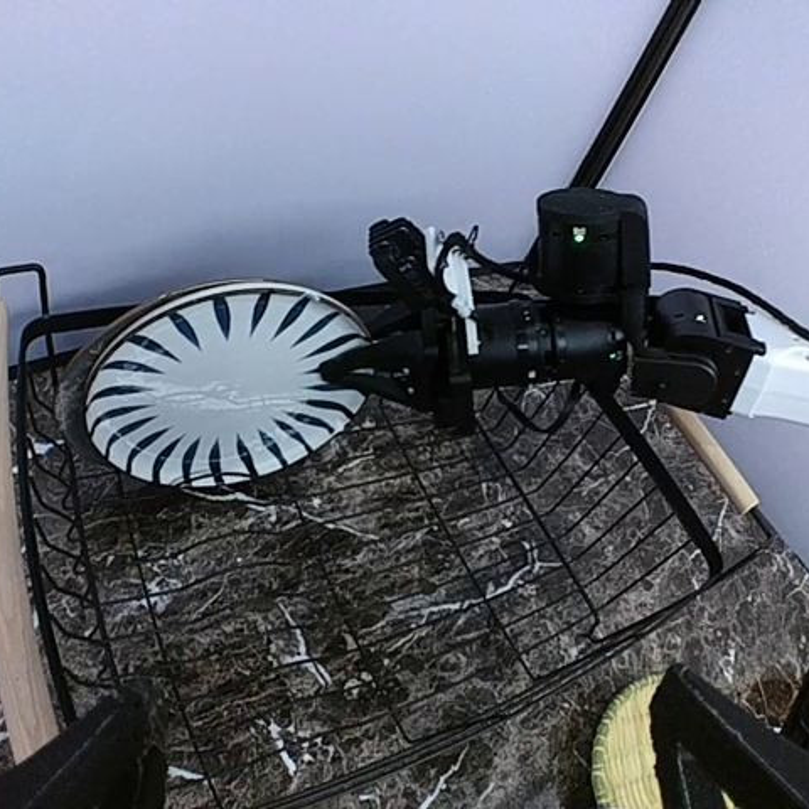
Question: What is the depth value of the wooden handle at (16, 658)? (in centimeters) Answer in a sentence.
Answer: Looking through the camera, the wooden handle at (16, 658) is about 15.7 cm away.

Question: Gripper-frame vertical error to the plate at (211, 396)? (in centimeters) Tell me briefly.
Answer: Go 6.0 cm down.

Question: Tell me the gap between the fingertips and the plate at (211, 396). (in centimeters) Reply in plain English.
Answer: Straight-line range from the fingertips to the plate at (211, 396): 31.7 cm.

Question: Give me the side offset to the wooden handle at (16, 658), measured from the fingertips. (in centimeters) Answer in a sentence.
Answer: Lining my fingers up with the wooden handle at (16, 658) takes a sideways move of 13.5 cm to the left.

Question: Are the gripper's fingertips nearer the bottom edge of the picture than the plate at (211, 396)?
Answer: Yes.

